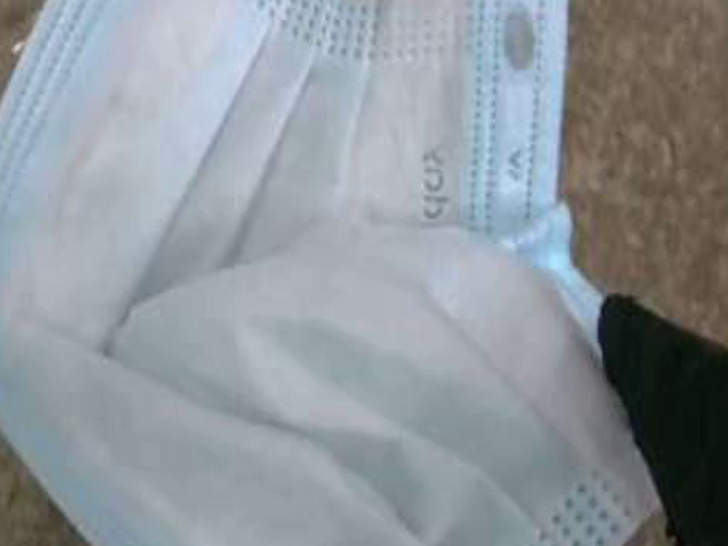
sensor-to-pixel x=103, y=81 distance	14.5 cm
the mask at x=266, y=160 z-depth	15.7 cm
farther from camera (pixel x=593, y=41 vs pixel x=201, y=317)	Pixel x=593, y=41
pixel x=260, y=466 z distance from camera	12.7 cm
pixel x=19, y=312 distance from viewpoint	13.5 cm
pixel x=373, y=340 camera range	13.3 cm
